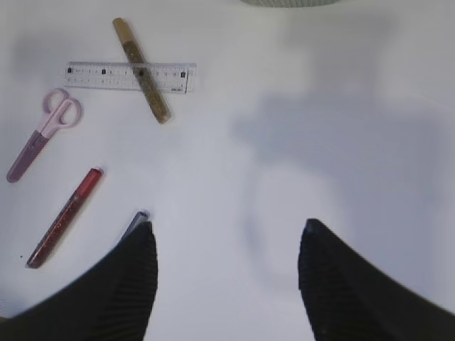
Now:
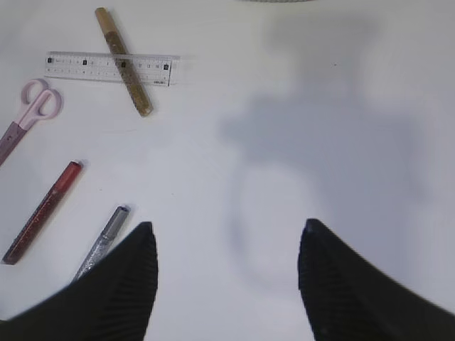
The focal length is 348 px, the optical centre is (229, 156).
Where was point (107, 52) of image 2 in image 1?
[125, 61]
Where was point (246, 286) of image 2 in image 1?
[264, 290]
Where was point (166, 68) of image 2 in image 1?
[183, 76]
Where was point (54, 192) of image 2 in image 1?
[75, 198]
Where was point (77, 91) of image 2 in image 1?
[96, 99]
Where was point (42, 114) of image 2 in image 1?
[63, 122]
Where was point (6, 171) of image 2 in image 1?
[29, 178]
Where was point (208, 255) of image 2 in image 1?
[226, 259]
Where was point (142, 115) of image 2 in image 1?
[160, 122]
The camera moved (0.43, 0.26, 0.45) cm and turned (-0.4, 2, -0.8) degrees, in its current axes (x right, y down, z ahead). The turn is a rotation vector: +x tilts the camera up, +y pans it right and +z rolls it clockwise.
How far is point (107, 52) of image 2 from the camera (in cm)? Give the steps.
Same point in image 1: (125, 61)
Lens distortion: small
With the camera's turn undone = (125, 61) rotated by (0.4, -2, 0.8) degrees = (113, 56)
Shift in x = 113 − 107 = 6 px, too small to triangulate
Depth ≈ 38.0 cm
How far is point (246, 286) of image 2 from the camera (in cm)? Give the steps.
Same point in image 1: (264, 290)
Lens distortion: small
With the camera's turn undone = (264, 290) rotated by (0.4, -2, 0.8) degrees = (250, 287)
Shift in x = 250 − 246 = 4 px, too small to triangulate
Depth ≈ 32.3 cm
